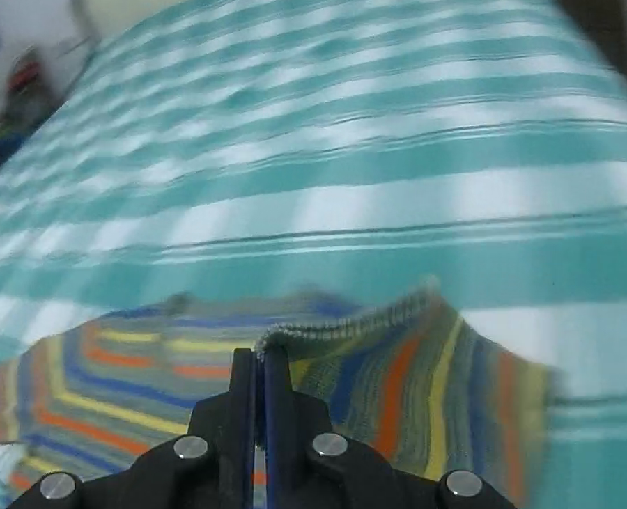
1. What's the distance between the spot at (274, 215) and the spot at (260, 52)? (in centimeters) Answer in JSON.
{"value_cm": 75.4}
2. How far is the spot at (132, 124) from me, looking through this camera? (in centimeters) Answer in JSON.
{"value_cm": 97.7}
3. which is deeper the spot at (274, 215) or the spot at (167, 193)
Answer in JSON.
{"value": "spot at (167, 193)"}
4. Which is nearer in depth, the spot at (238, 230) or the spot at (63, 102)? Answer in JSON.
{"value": "spot at (238, 230)"}
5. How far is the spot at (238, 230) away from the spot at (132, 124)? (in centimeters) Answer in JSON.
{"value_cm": 69.0}
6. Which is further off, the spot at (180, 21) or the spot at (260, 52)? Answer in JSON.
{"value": "spot at (180, 21)"}
